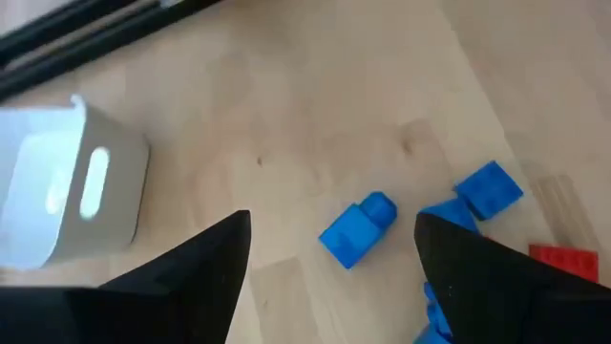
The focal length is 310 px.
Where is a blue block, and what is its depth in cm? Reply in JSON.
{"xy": [489, 190], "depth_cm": 22.3}
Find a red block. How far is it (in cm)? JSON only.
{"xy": [574, 261], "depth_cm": 20.4}
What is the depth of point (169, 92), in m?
0.338
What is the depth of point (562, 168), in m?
0.232
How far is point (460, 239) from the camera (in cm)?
8.3
